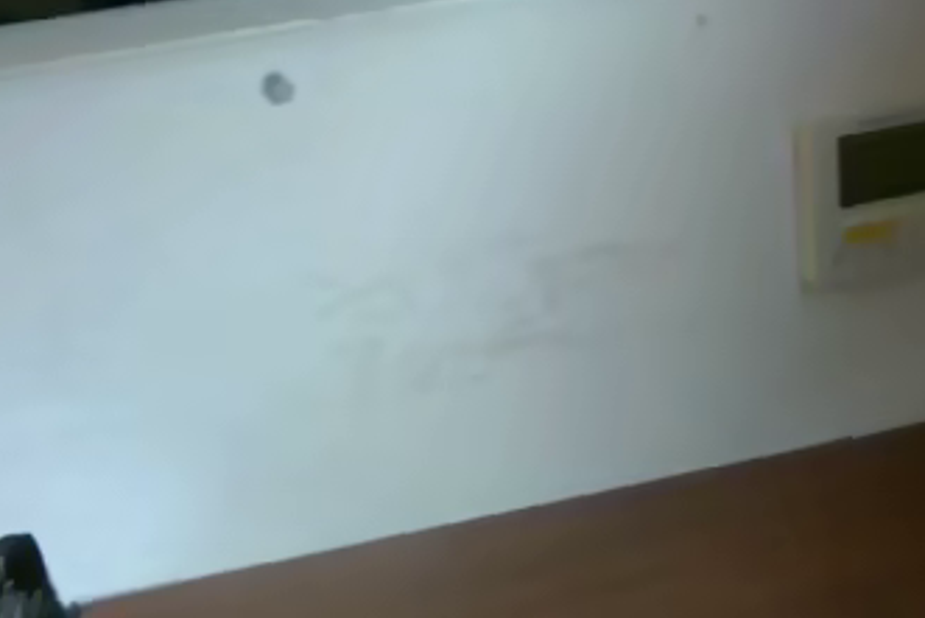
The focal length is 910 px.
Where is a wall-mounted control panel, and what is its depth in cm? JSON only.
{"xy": [884, 194], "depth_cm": 65.9}
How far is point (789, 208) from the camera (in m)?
0.65
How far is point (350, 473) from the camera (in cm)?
65.5
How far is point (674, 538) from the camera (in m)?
0.62
